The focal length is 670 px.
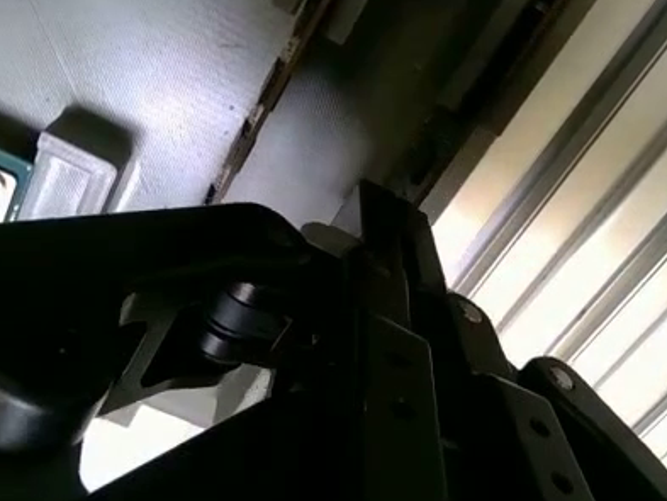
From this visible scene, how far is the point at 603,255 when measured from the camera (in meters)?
0.18

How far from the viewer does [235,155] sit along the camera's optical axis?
15.6cm

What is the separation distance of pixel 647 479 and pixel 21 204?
137 mm

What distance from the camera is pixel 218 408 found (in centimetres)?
19.0

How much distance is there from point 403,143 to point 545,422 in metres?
0.09

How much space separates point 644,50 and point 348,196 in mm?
76

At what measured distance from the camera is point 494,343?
11.0 centimetres

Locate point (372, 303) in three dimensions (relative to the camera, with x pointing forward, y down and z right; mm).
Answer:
(102, 8, 6)

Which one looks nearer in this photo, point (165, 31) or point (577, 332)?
point (165, 31)

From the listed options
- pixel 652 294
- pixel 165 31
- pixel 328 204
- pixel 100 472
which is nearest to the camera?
pixel 165 31

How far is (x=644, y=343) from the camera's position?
19.4 cm

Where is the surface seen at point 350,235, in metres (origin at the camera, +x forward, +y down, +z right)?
(0.128, -0.003, 0.003)

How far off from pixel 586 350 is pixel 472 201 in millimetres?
62

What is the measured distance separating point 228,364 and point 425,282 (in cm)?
3.7

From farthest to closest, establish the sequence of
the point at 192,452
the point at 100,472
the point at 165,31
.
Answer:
the point at 100,472
the point at 165,31
the point at 192,452

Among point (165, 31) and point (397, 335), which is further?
point (165, 31)

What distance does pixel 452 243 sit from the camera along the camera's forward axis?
0.18m

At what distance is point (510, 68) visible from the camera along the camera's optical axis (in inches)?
4.94

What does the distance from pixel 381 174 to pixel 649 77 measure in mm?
67

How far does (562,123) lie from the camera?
16.1cm

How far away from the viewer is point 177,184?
0.16m

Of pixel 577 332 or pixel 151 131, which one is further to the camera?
pixel 577 332

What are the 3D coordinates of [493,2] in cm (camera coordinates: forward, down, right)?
(14.2, -5.3, 3.4)
